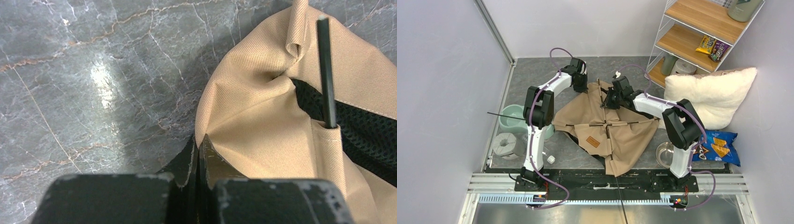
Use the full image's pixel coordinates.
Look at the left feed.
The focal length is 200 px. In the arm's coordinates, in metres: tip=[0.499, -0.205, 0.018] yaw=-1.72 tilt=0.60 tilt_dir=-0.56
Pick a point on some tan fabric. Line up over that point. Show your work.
Tan fabric: at (262, 126)
Spot straight below the gripper: (198, 135)
Gap right in the image ≈ 0.040 m
Gap up in the image ≈ 0.013 m
Image right, in the arm's axes = (cos(yaw), sin(yaw)) = (cos(-1.72), sin(-1.72)) = (-0.149, -0.989)
Image up, in the arm's axes = (-sin(yaw), cos(yaw)) = (0.989, -0.149)
Move = gap right · image right + gap up · image up = 0.040 · (-0.149, -0.989) + 0.013 · (0.989, -0.149) = (0.007, -0.041) m
Target = tip + move = (0.499, -0.205) + (0.007, -0.041) = (0.506, -0.246) m
Distance to move = √(0.007² + (-0.041)²) = 0.042 m
Already lined up (within 0.02 m)? 0.042 ≥ 0.02, so no
